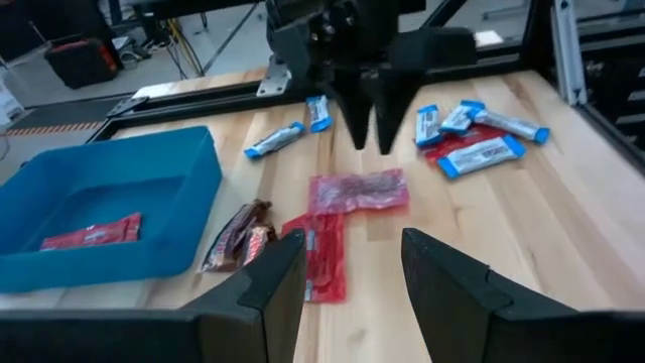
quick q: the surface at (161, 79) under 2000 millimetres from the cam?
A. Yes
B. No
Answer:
B
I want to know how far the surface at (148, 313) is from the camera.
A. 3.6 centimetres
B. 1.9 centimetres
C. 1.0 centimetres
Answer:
A
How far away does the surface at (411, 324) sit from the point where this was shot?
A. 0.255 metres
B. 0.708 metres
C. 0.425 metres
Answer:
A
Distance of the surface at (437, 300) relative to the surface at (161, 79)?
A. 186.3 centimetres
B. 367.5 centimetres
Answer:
B
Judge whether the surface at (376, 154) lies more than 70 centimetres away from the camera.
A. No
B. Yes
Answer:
A
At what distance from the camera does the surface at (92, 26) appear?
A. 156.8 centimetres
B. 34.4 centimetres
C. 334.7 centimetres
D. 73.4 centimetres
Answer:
C
